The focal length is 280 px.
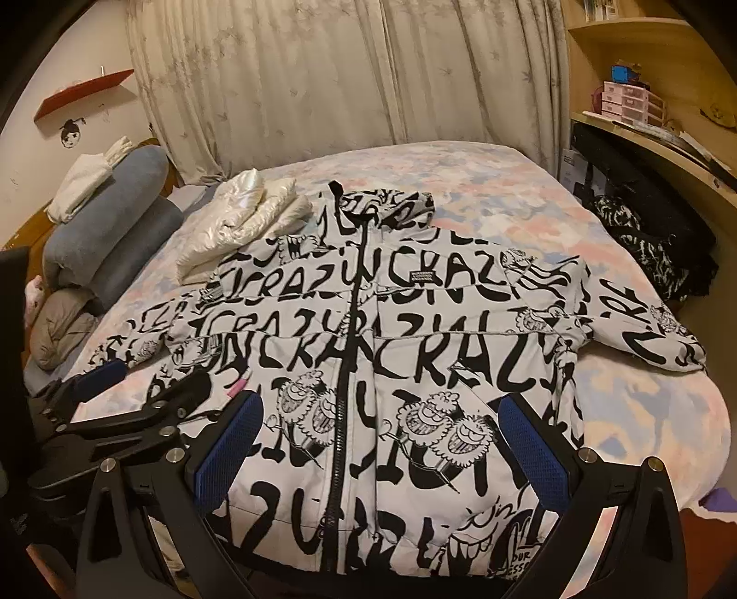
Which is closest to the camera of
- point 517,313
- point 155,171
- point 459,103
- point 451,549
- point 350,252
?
point 451,549

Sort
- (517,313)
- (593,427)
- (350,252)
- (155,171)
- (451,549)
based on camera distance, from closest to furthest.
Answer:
(451,549) < (593,427) < (517,313) < (350,252) < (155,171)

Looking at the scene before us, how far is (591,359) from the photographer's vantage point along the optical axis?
1.035 feet

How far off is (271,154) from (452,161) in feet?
4.00

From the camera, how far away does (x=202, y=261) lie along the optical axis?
1.949ft

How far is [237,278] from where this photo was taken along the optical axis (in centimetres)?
54.9

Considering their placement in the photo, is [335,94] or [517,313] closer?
[517,313]

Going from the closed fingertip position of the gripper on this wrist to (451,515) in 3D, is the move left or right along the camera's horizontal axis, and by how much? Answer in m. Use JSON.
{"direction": "right", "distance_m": 0.062}

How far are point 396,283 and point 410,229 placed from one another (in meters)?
0.19

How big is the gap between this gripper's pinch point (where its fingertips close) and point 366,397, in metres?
0.18

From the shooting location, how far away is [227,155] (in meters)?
1.57

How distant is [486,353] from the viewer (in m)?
0.34

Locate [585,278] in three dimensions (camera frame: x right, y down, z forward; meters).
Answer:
(0.393, -0.071, 0.421)

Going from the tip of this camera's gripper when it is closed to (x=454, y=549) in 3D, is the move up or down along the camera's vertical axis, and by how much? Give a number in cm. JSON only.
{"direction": "down", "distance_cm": 15.3}

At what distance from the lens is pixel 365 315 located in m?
0.42

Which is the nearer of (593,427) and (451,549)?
(451,549)

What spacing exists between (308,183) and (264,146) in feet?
2.87

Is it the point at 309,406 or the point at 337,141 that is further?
the point at 337,141

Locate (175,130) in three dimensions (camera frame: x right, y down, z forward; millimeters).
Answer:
(-1516, -1412, 1396)

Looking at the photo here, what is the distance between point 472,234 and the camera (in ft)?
1.91

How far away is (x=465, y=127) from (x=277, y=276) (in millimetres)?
1466

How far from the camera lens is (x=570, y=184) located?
118.3 cm

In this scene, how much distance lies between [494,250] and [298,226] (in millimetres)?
480

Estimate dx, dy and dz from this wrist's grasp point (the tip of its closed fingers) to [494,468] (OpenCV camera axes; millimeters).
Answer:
(106, 101, 84)

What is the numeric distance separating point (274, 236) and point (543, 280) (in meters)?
0.57

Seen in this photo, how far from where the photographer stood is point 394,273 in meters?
0.50

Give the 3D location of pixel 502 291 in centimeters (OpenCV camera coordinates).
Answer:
(20.6, -4.1, 42.8)
